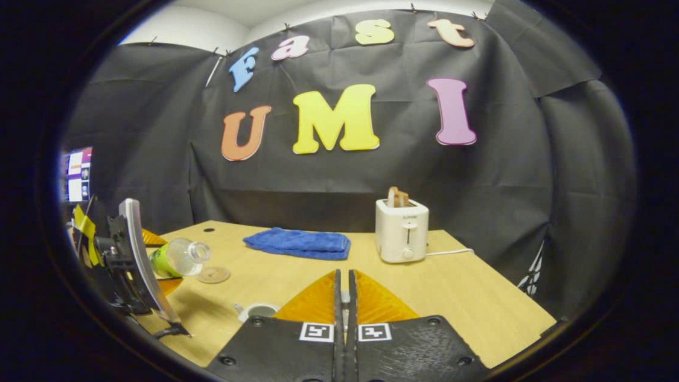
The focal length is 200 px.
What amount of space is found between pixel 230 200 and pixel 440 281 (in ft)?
3.11

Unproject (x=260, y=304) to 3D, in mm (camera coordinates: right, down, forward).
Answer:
(-125, 200, 231)

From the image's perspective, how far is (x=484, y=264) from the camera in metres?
0.37

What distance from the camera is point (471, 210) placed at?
0.61 m

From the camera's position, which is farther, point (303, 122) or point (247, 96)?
point (247, 96)

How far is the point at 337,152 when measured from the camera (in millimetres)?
731

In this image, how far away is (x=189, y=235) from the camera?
61.7cm

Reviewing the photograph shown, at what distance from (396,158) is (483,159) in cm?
34.2

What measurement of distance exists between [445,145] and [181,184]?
1338mm

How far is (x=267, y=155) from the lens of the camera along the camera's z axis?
80.9cm

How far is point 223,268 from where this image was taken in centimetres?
40.4

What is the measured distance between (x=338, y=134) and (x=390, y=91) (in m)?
0.29

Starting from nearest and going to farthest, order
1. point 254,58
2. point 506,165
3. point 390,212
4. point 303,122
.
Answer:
point 390,212 < point 506,165 < point 303,122 < point 254,58

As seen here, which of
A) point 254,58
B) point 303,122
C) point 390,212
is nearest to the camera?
point 390,212

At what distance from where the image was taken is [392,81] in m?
0.64

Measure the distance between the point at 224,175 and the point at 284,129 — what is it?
0.42 metres

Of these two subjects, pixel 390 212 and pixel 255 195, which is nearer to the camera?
pixel 390 212

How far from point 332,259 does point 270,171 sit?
1.688ft

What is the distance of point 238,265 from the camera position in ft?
1.45

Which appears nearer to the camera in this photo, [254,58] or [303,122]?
[303,122]

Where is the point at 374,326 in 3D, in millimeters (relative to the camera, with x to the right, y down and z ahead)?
(15, 71, 66)

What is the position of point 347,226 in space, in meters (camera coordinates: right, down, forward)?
(0.030, 0.157, 0.748)

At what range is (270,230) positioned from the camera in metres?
0.70
